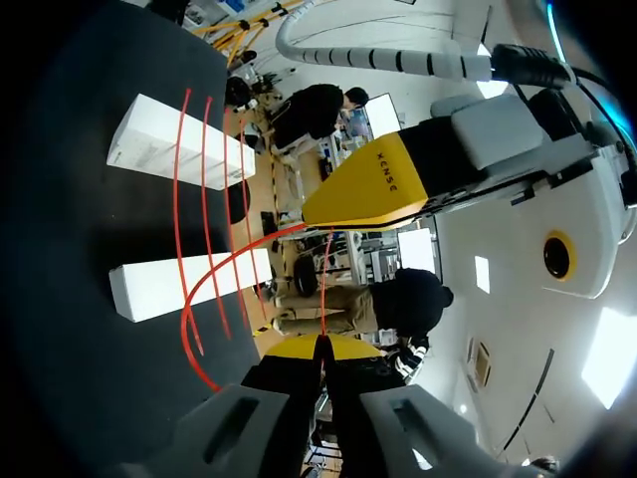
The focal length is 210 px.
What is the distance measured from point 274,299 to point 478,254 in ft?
10.941

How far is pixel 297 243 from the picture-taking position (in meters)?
2.448

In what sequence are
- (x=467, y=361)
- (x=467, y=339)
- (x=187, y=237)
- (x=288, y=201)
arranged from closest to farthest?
(x=187, y=237), (x=288, y=201), (x=467, y=361), (x=467, y=339)

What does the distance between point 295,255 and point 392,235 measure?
4.674 feet

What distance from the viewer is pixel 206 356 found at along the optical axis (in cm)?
31.2

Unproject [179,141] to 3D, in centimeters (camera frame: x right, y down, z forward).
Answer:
(-20.2, -14.3, 21.7)

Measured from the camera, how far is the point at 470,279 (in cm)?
337.2

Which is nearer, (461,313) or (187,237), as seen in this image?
(187,237)

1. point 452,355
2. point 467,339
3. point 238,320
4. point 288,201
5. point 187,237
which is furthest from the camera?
point 452,355

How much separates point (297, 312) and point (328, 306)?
2.035ft

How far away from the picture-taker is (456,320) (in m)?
3.787

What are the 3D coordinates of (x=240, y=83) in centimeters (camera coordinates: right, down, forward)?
(-67.1, -129.0, 121.8)

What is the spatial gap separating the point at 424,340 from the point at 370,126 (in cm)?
221.2

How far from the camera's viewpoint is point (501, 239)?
209.1 centimetres

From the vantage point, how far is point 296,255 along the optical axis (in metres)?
2.384

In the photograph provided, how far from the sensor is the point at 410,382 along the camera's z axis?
1.931 meters

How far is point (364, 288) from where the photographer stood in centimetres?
159.4

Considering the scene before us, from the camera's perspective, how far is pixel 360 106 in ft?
5.045

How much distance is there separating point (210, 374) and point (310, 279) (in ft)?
4.493

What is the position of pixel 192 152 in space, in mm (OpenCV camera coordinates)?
(-197, -137, 249)

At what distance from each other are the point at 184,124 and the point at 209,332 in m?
0.366

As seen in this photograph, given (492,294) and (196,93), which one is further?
(492,294)
